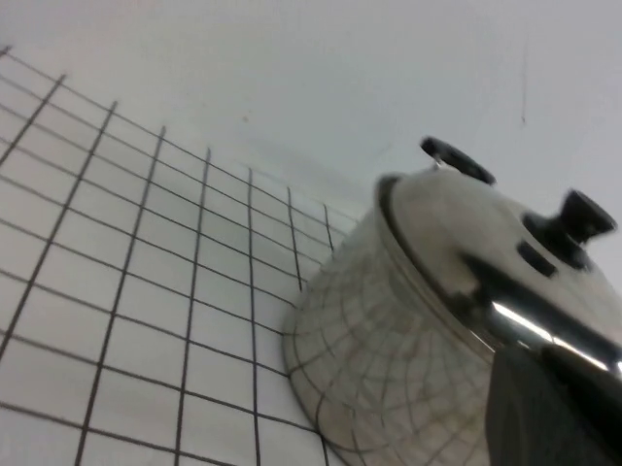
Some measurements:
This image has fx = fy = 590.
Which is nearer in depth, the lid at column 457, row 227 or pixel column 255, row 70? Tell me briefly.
the lid at column 457, row 227
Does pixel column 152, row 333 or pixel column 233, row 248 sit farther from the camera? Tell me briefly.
Pixel column 233, row 248, it's more distant.
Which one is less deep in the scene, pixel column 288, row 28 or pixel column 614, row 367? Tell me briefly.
It's pixel column 614, row 367.
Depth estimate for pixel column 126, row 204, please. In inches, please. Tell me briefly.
The depth is 18 inches.
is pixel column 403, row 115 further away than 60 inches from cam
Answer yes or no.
no
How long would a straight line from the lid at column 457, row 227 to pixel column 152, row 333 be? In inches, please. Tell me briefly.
That's roughly 8 inches.
